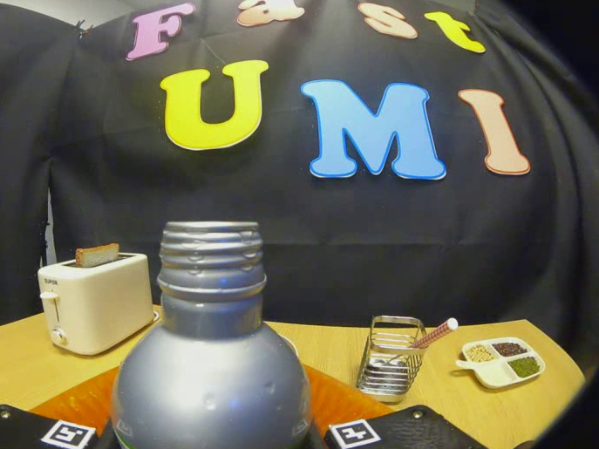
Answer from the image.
> Need depth of the point at (x=125, y=192) from the camera. Give it in centimeters.
70.2 cm
> Need depth of the point at (x=132, y=421) from the camera. Give it in centimeters.
5.1 cm
> Need depth of the point at (x=219, y=274) from the camera. Give it in centimeters.
7.2 cm
> Need depth of the point at (x=289, y=46) from the camera. Give it in centimeters.
66.4 cm
> Need depth of the point at (x=231, y=254) from the camera. Give it in centimeters.
7.4 cm
